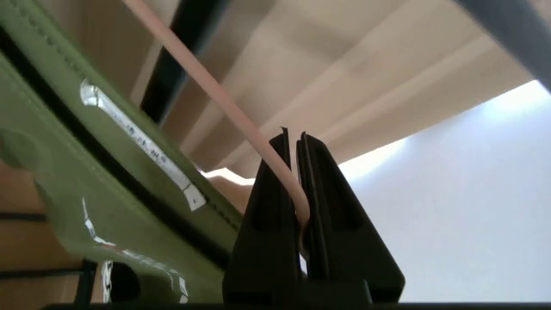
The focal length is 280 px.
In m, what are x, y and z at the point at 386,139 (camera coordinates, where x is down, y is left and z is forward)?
(-0.048, -0.361, 0.899)

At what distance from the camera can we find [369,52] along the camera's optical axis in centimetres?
60.5

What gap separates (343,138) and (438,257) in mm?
437

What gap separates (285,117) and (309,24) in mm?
332

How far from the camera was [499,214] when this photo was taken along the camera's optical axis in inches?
26.33

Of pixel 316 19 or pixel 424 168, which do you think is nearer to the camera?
pixel 316 19

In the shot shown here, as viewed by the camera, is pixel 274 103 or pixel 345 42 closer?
pixel 345 42

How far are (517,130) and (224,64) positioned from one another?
696 millimetres

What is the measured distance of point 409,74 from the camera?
2.132ft

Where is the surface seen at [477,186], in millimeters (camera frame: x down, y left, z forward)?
(80, -517, 712)

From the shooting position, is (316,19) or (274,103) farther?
(274,103)

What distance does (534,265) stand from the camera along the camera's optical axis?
24.14 inches

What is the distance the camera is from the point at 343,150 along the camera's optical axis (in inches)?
39.22

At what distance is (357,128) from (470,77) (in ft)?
1.04

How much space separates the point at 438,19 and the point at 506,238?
524 millimetres

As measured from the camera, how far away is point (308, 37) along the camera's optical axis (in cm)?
57.5

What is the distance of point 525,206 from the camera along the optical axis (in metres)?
0.63

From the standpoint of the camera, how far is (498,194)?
67.5 centimetres

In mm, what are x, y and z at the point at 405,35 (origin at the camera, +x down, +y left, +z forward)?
(-239, -265, 564)

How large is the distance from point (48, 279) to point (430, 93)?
1.17 meters

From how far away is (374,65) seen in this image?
2.081 feet
